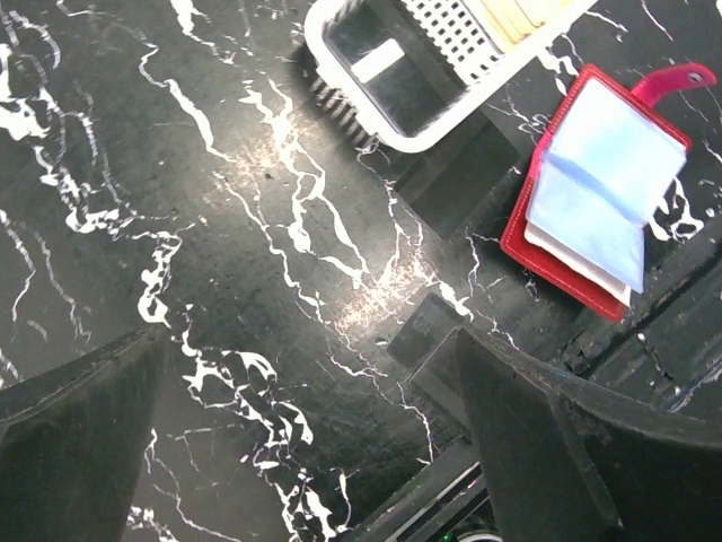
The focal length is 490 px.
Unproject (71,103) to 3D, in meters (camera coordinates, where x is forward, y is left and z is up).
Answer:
(0.286, 0.179, 0.104)

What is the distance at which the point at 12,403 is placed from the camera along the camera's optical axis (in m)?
0.08

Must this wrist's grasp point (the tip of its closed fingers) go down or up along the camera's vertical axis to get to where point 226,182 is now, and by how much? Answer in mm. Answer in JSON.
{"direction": "up", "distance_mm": 77}

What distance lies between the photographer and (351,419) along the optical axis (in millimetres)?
338

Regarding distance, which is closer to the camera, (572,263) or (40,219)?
(40,219)

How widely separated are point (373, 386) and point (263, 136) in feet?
0.61

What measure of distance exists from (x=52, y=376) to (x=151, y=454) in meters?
0.25

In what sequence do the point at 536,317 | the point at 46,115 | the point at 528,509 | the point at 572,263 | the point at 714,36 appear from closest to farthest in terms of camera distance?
the point at 528,509 < the point at 46,115 < the point at 572,263 < the point at 536,317 < the point at 714,36

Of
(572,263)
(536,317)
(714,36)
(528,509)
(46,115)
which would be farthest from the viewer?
(714,36)

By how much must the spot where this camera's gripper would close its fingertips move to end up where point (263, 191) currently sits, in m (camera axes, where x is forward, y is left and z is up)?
(0.169, 0.048, 0.071)

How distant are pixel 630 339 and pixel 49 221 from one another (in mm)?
424

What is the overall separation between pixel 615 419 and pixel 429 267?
0.885ft

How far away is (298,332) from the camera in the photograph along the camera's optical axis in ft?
1.07

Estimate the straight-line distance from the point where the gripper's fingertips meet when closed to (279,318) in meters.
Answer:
0.18

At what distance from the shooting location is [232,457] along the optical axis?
0.32 meters

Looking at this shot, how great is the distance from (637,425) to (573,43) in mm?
364

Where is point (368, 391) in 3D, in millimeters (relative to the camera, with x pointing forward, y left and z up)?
(340, -5, -83)

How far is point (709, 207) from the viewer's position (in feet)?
1.31

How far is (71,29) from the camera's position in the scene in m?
0.28

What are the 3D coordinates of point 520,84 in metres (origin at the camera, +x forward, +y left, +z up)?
(0.358, -0.113, 0.133)

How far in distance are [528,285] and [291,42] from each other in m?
0.24

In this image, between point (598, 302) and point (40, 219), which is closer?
point (40, 219)

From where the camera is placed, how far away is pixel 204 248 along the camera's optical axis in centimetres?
30.9

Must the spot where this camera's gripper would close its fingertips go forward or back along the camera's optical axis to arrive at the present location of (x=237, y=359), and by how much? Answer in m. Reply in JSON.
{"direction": "forward", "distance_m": 0.169}

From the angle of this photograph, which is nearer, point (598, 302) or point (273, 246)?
point (273, 246)

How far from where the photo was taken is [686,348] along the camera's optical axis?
0.41m

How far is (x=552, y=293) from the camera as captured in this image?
0.37 meters
